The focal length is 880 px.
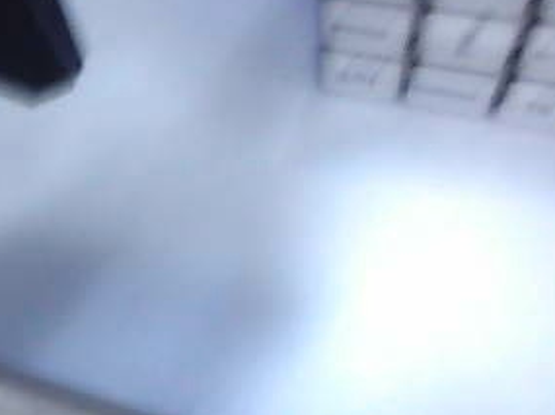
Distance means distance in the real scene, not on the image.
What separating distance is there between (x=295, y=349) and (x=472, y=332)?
35mm

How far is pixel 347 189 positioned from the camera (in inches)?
7.74

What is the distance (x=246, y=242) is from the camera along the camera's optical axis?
0.194 meters

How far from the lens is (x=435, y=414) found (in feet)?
0.580

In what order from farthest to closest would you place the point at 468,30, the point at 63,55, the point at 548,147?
the point at 548,147 → the point at 468,30 → the point at 63,55

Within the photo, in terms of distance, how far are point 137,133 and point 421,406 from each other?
0.088 metres

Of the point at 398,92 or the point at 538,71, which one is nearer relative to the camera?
the point at 538,71

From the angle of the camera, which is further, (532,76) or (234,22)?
(234,22)

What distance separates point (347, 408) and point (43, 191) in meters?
0.085

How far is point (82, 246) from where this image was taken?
0.644 ft

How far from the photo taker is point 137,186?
20.1 cm

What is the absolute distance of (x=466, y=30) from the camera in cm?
17.3

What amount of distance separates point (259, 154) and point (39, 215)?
53 millimetres

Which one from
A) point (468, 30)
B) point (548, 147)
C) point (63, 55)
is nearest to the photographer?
point (63, 55)

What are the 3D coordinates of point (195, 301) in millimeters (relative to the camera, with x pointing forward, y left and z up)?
(189, 17, -20)

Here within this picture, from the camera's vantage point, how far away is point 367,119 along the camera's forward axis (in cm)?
20.3

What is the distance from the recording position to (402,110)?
0.204 metres

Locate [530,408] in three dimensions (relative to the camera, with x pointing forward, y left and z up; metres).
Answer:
(0.177, -0.048, -0.039)

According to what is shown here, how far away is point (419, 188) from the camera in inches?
7.70

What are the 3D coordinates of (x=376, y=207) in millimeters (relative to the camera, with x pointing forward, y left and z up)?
(195, -21, 0)

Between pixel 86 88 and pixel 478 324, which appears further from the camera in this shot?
pixel 86 88

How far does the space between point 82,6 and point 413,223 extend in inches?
3.86
